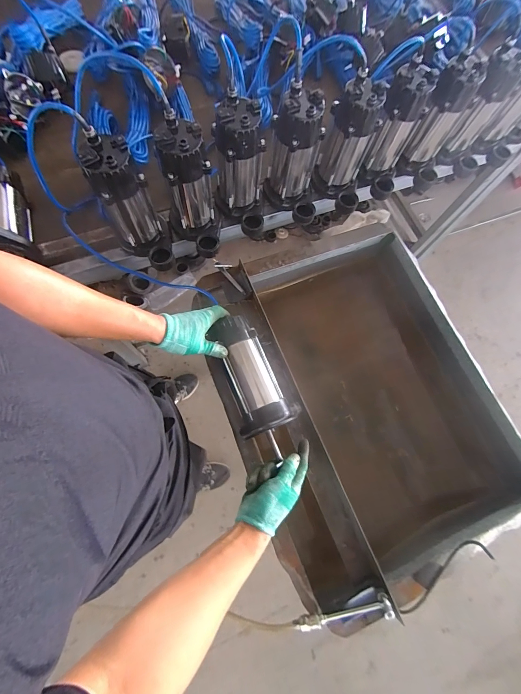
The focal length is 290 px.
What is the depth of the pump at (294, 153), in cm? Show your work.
Edge pixels: (309, 91), (277, 210)
Actual size: about 28.4 cm
Size in pixels = sqrt((309 - 277)^2 + (210 - 91)^2) = 123 px
Distance = focal length * actual size / size in pixels = 290 * 28.4 / 123 = 67.0 cm
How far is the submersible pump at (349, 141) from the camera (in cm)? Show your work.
Edge pixels: (366, 68), (330, 198)
Actual size: about 32.0 cm
Size in pixels = sqrt((366 - 330)^2 + (198 - 68)^2) = 135 px
Distance = focal length * actual size / size in pixels = 290 * 32.0 / 135 = 68.7 cm
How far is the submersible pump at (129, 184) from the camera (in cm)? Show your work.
Edge pixels: (89, 128), (153, 249)
Actual size: about 28.2 cm
Size in pixels = sqrt((153 - 89)^2 + (249 - 128)^2) = 137 px
Distance = focal length * actual size / size in pixels = 290 * 28.2 / 137 = 59.7 cm
